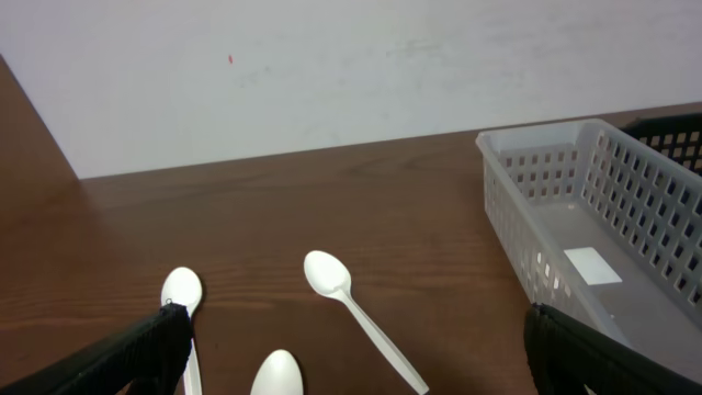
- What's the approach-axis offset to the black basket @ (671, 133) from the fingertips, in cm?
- ~26.8 cm.
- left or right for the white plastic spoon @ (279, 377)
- Left.
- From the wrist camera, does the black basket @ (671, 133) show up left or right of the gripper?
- Right.
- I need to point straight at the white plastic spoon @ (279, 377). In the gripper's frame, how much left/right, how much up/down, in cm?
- 5.2 cm to the left; 15.6 cm down.
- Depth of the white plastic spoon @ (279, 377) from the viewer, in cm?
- ~25.4 cm.
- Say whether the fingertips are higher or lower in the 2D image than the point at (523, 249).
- Lower.
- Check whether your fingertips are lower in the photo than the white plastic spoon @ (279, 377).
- No.
